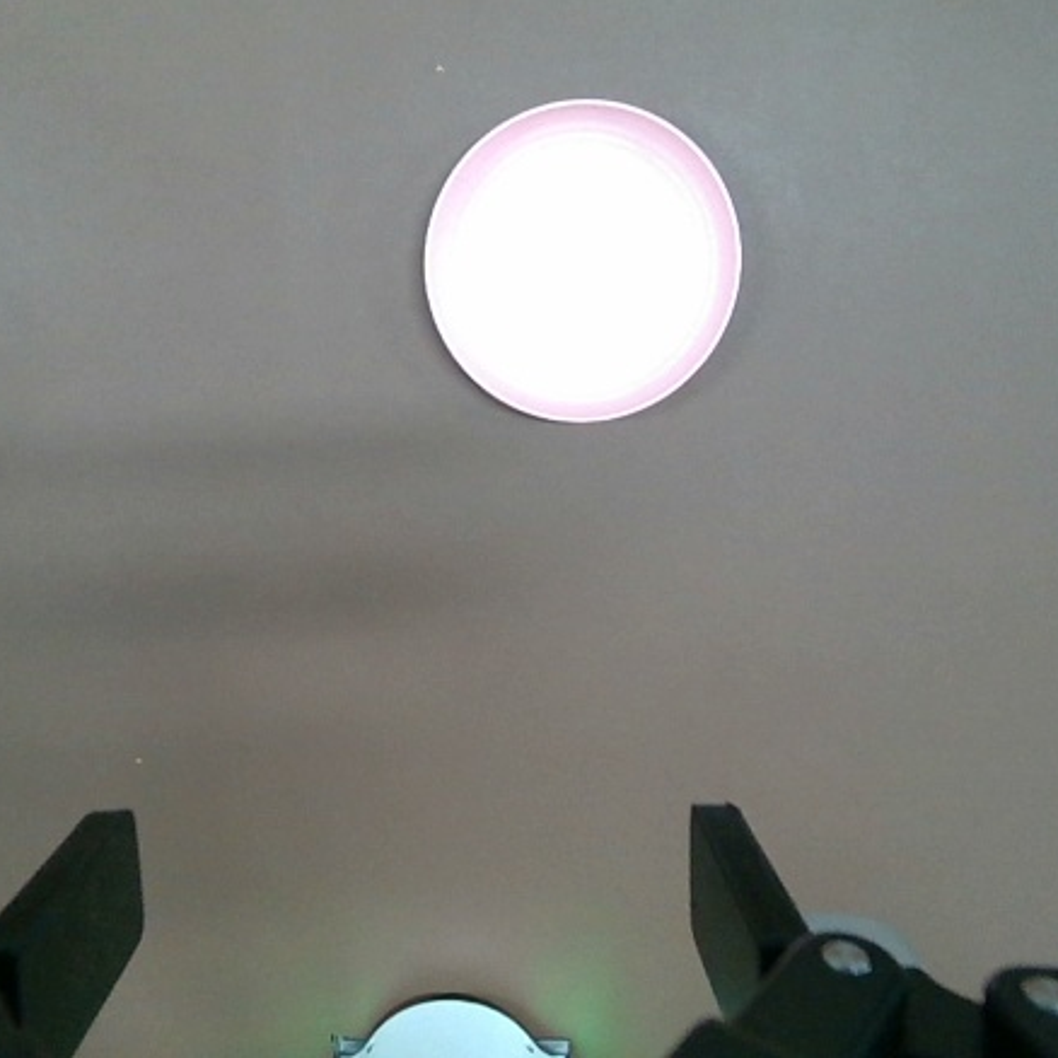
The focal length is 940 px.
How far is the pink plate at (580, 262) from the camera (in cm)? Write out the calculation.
Physical size ≈ 19.7 cm
Opposite edges: (583, 100), (583, 421)
Size in pixels = 421 - 100 = 321 px
Depth = focal length * physical size / size in pixels = 940 * 19.7 / 321 = 57.7 cm
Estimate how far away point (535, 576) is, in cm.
64.7
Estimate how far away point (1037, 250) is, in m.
0.593
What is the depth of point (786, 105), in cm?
58.1
